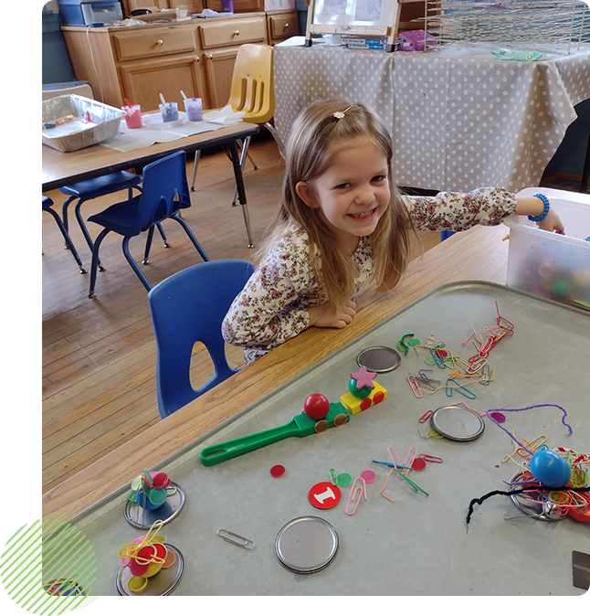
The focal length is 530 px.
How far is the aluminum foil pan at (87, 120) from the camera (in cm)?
245.7
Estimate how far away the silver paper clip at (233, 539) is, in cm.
58.5
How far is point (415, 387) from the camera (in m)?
0.785
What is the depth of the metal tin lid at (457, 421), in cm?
71.1
